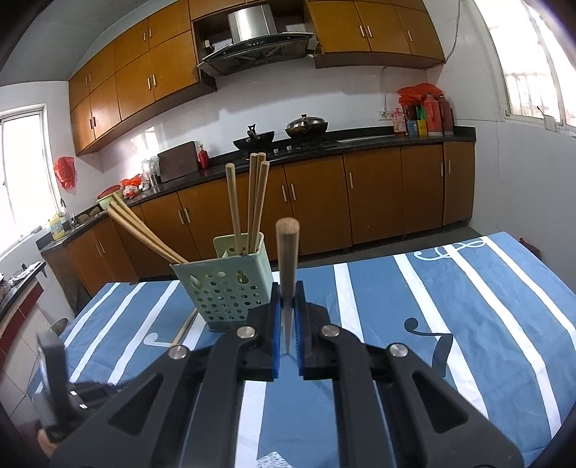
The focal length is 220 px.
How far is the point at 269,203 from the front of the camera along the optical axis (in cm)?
144.0

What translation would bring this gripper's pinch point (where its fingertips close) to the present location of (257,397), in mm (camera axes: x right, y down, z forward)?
(-38, 165, 90)

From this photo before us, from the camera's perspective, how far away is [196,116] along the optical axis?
1677 mm

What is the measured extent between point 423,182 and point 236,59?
1.648 metres

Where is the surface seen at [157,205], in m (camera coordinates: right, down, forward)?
(-0.961, -0.221, 1.430)

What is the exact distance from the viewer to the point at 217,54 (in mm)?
1098

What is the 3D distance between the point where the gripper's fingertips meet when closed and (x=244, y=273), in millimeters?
157

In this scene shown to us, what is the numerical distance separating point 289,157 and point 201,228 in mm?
790

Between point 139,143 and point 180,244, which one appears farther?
point 139,143

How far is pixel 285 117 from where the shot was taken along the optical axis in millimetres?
1695

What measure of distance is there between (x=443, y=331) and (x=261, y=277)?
0.899ft

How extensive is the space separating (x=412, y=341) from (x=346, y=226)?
130.8cm

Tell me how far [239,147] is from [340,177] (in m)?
0.754

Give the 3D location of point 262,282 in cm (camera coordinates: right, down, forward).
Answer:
(-3.3, 6.2, 28.4)

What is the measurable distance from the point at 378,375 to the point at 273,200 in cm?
140.2

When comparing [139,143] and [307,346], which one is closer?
[307,346]

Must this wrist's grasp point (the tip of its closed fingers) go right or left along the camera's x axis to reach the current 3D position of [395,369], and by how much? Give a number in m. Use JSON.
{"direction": "right", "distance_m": 0.032}

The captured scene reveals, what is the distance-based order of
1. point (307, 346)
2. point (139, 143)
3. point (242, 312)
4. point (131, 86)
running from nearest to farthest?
point (307, 346) < point (242, 312) < point (131, 86) < point (139, 143)

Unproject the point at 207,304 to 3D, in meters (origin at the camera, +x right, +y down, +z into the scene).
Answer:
(-0.122, 0.106, 0.310)

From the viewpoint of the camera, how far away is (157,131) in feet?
5.643

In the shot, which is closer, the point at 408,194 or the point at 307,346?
the point at 307,346

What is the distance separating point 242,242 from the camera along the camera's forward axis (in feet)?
0.861

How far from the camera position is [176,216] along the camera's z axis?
57.85 inches

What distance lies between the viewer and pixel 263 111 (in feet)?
5.486

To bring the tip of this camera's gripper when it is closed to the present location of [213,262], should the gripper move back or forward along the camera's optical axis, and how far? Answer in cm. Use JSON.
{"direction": "forward", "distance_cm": 13.9}

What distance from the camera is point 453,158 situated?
1.241 m

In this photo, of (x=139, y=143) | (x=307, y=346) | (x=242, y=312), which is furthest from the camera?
(x=139, y=143)
